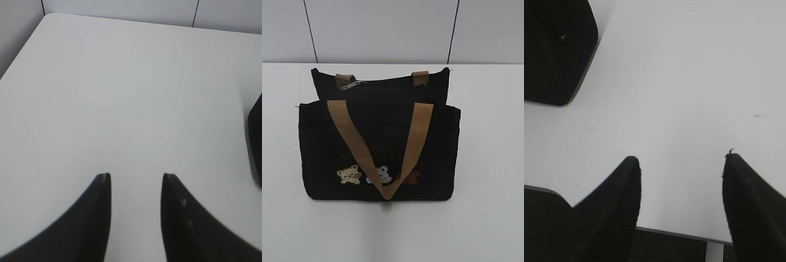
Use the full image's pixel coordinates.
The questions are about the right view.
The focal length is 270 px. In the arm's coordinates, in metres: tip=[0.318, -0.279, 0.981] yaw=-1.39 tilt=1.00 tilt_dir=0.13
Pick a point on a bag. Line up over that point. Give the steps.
Bag: at (548, 49)
Where the gripper would land: (666, 247)
Offset right in the image ~ -0.142 m
Offset up in the image ~ 0.196 m
Image right, in the arm's axes = (cos(yaw), sin(yaw)) = (cos(-1.39), sin(-1.39)) = (0.180, -0.984)
Image up, in the arm's axes = (-sin(yaw), cos(yaw)) = (0.984, 0.180)
Move = offset right * image right + offset up * image up = -0.142 * (0.180, -0.984) + 0.196 * (0.984, 0.180) = (0.167, 0.175) m
New position = tip + move = (0.318, -0.279) + (0.167, 0.175) = (0.485, -0.104) m
Distance to move = sqrt(0.167**2 + 0.175**2) = 0.242 m
Already lined up (within 0.02 m)? 0.242 >= 0.02, so no
